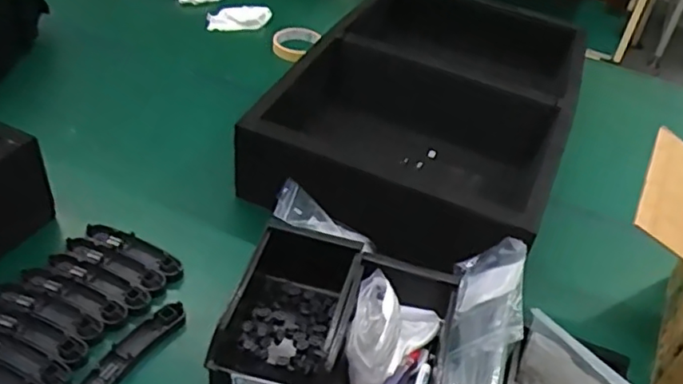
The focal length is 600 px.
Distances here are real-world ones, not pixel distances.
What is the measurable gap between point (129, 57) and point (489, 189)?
0.625 metres

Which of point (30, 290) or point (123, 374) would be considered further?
point (30, 290)

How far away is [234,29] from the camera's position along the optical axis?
1.122 meters

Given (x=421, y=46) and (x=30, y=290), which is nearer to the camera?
(x=30, y=290)

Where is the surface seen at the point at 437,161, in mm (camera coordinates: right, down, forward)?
(138, -44, 867)

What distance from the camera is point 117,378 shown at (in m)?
0.575

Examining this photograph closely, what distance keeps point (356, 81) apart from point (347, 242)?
0.299 meters

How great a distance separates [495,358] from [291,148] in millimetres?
340

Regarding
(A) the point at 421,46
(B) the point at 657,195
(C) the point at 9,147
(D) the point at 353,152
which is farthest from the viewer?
(A) the point at 421,46

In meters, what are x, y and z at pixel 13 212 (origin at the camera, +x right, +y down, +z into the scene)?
(-0.371, 0.023, 0.696)

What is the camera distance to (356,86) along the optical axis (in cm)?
86.1

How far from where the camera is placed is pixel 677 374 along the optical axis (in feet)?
1.938

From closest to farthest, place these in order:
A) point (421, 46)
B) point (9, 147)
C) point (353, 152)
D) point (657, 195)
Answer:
1. point (657, 195)
2. point (9, 147)
3. point (353, 152)
4. point (421, 46)

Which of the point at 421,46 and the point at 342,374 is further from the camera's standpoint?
the point at 421,46

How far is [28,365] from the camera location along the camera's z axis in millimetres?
582

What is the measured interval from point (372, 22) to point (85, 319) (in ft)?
2.055

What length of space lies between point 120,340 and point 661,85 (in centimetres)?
116.9

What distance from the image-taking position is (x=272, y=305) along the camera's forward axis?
653 mm

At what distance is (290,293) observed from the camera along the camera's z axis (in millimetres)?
677

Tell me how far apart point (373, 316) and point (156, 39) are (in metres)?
0.717

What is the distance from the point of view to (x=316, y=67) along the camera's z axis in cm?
82.5

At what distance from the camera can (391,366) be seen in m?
0.590

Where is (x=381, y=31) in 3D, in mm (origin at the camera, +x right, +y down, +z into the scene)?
(67, -269, 1003)
